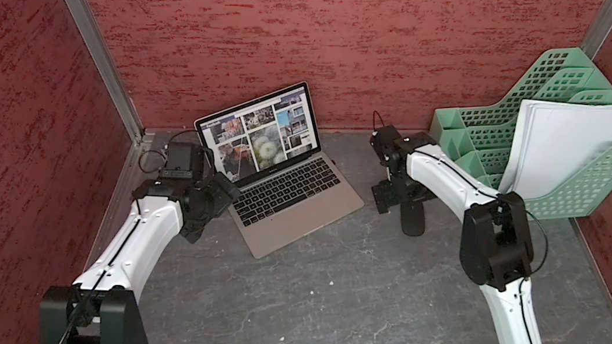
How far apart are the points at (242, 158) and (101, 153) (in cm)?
35.9
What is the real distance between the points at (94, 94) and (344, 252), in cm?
73.6
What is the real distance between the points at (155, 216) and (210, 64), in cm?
61.9
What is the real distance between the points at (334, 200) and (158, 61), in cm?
57.7
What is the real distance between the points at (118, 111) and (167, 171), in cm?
59.3
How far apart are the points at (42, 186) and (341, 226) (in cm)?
64.6
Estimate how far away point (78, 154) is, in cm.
98.2
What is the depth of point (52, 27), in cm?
88.3
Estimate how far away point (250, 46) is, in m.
1.046
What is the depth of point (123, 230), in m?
0.542
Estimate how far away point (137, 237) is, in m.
0.532
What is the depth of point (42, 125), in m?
0.850
